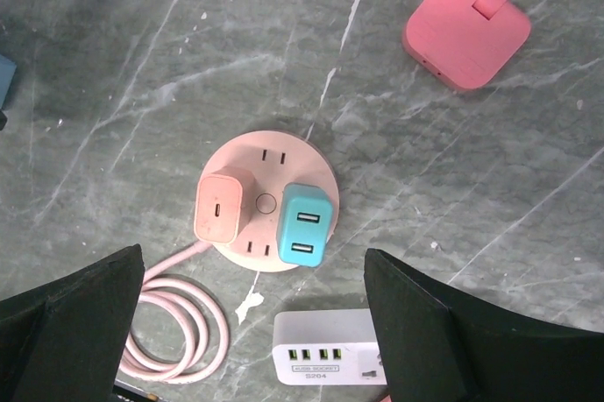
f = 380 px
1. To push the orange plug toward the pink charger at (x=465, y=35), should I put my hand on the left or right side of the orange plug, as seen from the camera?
left
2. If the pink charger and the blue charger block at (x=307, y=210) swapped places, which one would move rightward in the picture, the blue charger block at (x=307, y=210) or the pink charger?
the blue charger block
